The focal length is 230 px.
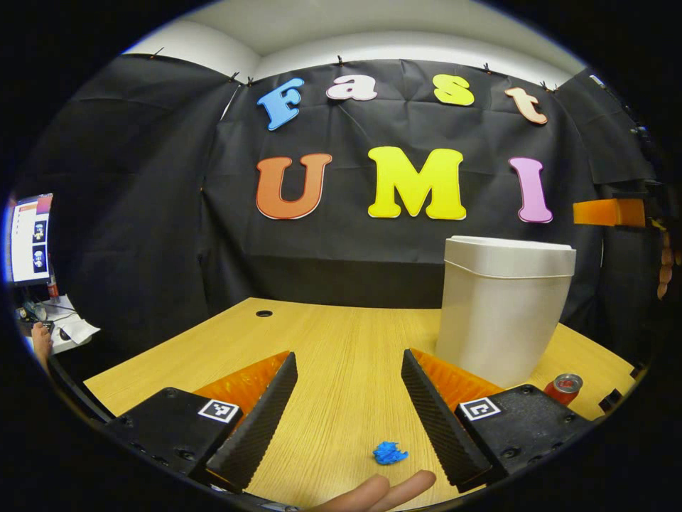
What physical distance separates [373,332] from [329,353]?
14.0cm

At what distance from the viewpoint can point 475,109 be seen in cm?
60.7

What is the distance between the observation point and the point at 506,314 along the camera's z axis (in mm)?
216

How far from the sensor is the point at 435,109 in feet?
2.145

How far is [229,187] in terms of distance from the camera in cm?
76.5

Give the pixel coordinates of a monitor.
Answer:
[30, 238]

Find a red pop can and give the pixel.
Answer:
(563,388)

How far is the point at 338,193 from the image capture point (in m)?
0.729

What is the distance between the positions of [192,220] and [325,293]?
60.0 cm

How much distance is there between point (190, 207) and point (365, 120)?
754mm

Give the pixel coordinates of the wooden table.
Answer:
[341,342]

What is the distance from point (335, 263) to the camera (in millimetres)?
719

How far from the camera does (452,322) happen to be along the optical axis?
0.316 m

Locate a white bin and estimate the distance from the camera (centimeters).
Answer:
[501, 313], 21.9 centimeters

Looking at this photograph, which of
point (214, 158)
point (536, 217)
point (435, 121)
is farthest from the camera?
point (214, 158)

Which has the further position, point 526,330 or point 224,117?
point 224,117

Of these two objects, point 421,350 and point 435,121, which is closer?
point 421,350

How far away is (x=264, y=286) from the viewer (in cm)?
76.9

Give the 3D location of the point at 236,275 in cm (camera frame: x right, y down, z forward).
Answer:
(-39.7, 8.1, 79.3)

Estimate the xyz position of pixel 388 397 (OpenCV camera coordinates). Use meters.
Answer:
(0.070, 0.240, 0.275)

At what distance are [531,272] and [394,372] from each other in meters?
0.287
